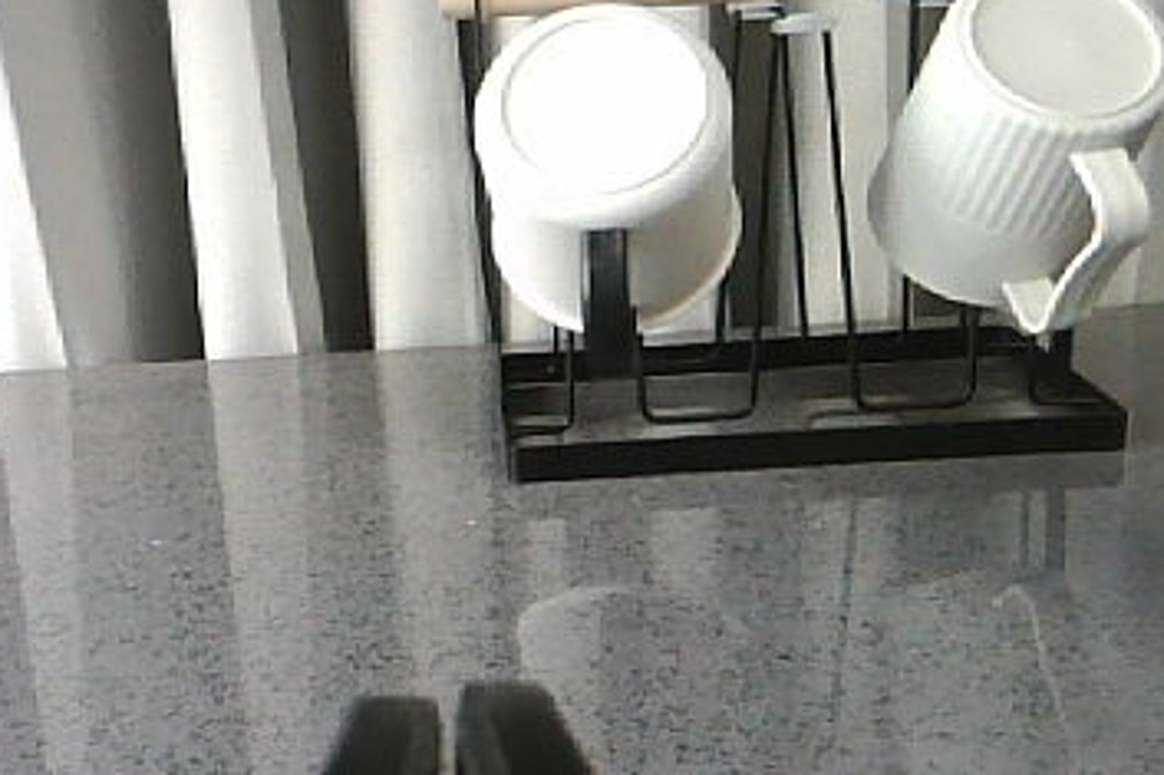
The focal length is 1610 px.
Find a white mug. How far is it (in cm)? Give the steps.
Position in the image: (1007, 202)
Edge pixels: (914, 89), (1144, 188)
Size in the image = sqrt((1144 - 914)^2 + (188 - 89)^2) = 250 px
Actual size: about 8.3 cm
Distance = focal length * actual size / size in the image = 1610 * 8.3 / 250 = 53.5 cm
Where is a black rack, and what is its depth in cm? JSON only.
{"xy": [941, 384], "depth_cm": 65.7}
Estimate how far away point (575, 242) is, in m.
0.55
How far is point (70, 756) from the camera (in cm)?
42.8
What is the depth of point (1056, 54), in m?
0.53
